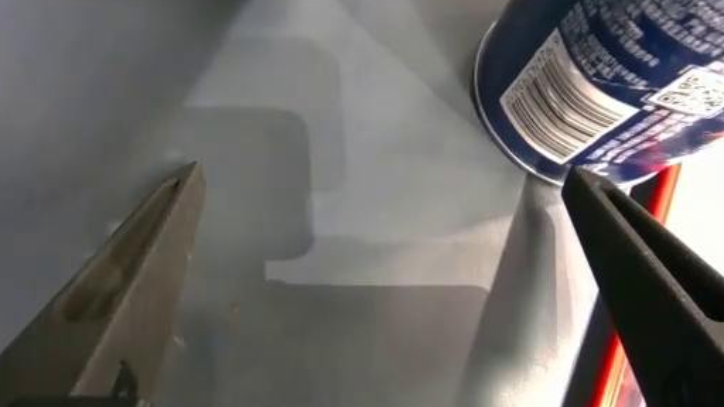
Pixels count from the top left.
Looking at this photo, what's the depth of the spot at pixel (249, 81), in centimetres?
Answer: 15.0 cm
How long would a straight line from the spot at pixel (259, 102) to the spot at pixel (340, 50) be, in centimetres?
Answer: 3.2 cm
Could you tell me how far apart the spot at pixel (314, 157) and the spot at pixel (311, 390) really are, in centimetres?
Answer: 6.9 cm
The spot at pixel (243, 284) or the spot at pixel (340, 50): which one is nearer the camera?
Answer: the spot at pixel (243, 284)
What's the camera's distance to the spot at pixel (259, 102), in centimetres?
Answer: 14.8 cm
